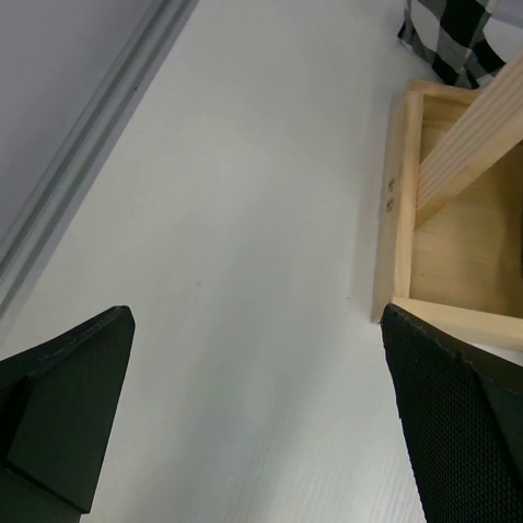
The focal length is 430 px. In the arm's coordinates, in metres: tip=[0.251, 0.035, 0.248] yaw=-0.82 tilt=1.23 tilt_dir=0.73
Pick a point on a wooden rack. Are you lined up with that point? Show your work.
Wooden rack: at (395, 239)
Going straight down, the gripper lands at: (235, 377)
Gap right in the image ≈ 0.133 m
Gap up in the image ≈ 0.112 m
Image right, in the arm's axes = (cos(yaw), sin(yaw)) = (cos(-0.82), sin(-0.82)) = (0.682, -0.731)
Image up, in the arm's axes = (-sin(yaw), cos(yaw)) = (0.731, 0.682)
Move = gap right × image right + gap up × image up = 0.133 × (0.682, -0.731) + 0.112 × (0.731, 0.682) = (0.173, -0.021) m
Goal = tip + move = (0.251, 0.035) + (0.173, -0.021) = (0.424, 0.014) m
Distance to move = √(0.173² + (-0.021)²) = 0.174 m
Lined up (within 0.02 m)? 0.174 ≥ 0.02, so no
